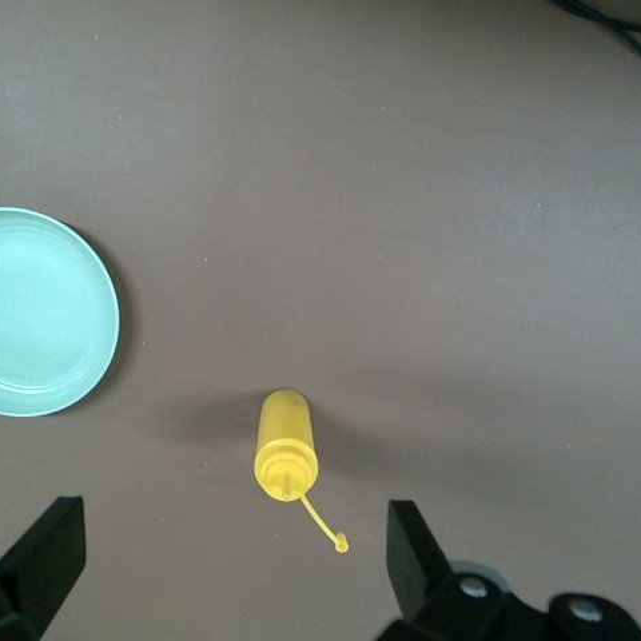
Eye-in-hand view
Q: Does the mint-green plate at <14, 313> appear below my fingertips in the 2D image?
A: Nope.
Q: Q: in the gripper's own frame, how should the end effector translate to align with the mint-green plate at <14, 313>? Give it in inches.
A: 9 to the left / 1 up
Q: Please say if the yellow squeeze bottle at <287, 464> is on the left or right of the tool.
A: right
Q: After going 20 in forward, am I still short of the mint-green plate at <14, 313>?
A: Nope.
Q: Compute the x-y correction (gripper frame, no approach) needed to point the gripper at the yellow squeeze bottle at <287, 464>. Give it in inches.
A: 1 to the right / 3 down
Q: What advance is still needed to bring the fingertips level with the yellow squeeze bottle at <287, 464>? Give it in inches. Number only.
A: 8
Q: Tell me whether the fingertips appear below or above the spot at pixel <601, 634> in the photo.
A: Above.
